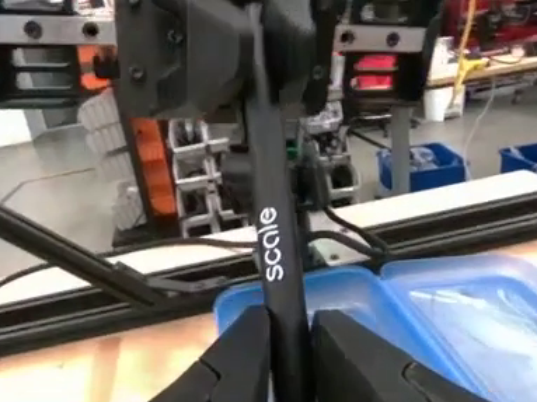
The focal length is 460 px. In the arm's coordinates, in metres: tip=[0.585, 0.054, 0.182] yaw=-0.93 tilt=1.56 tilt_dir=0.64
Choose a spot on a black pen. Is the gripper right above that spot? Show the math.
Black pen: pixel (269, 248)
Spot straight below the gripper: (288, 320)
Error right in the image ≈ -0.001 m
Error up in the image ≈ 0.000 m
Image right, in the arm's axes = (cos(yaw), sin(yaw)) = (cos(-0.93), sin(-0.93)) = (0.598, -0.802)
Image up, in the arm's axes = (-sin(yaw), cos(yaw)) = (0.802, 0.598)
Move = error right * image right + error up * image up = -0.001 * (0.598, -0.802) + 0.000 * (0.802, 0.598) = (-0.001, 0.001) m
New position = tip + move = (0.585, 0.054) + (-0.001, 0.001) = (0.584, 0.055) m
Distance to move = sqrt((-0.001)^2 + 0.001^2) = 0.001 m
Lined up (within 0.02 m)? 0.001 < 0.02, so yes
